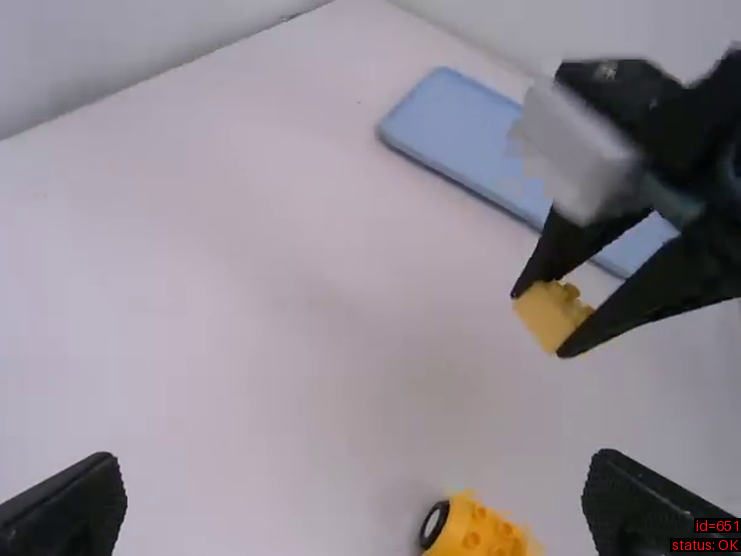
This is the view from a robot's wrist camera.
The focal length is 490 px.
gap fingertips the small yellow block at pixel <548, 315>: 169 mm
